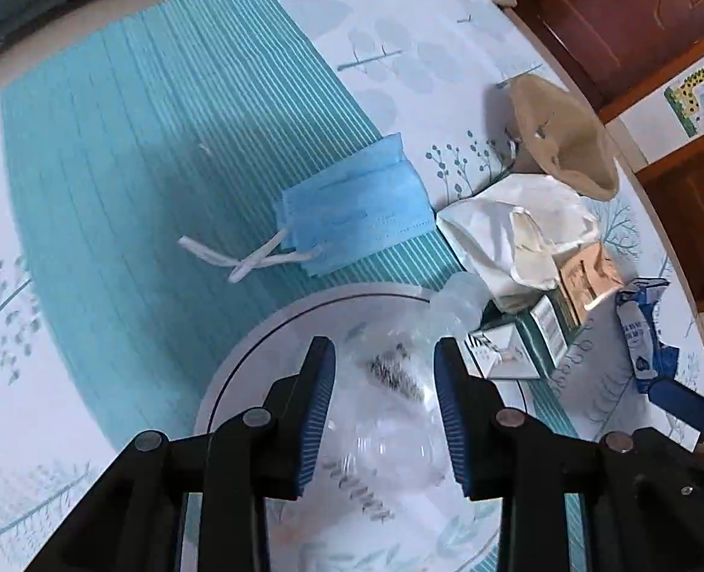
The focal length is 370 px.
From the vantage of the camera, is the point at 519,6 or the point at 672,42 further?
the point at 519,6

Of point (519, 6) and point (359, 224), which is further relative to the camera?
point (519, 6)

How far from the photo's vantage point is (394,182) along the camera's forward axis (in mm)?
213

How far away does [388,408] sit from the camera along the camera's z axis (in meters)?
0.202

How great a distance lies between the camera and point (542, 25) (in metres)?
1.618

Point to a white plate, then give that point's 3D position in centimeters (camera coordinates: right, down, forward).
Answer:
[250,369], at (-5.4, 4.4, 18.7)

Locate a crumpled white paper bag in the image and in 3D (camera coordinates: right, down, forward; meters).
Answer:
(515,225), at (0.102, -0.037, 0.214)

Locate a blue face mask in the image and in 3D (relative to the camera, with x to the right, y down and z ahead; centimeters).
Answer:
(359, 206), at (0.4, -4.6, 21.1)

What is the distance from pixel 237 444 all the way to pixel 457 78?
1.018ft

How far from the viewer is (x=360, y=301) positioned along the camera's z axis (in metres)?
0.211

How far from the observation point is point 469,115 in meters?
0.265

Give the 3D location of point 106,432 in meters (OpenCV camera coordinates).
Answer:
(-0.133, 0.081, 0.156)

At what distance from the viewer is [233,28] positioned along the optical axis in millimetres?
217

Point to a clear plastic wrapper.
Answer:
[397, 412]

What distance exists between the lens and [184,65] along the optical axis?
0.202 m

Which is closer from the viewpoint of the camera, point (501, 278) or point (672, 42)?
point (501, 278)

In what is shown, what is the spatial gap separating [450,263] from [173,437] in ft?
0.641

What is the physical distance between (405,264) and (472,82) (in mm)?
186

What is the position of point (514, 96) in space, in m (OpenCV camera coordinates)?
(0.120, -0.140, 0.231)

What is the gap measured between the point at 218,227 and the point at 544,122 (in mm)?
260

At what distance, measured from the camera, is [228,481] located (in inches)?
2.56
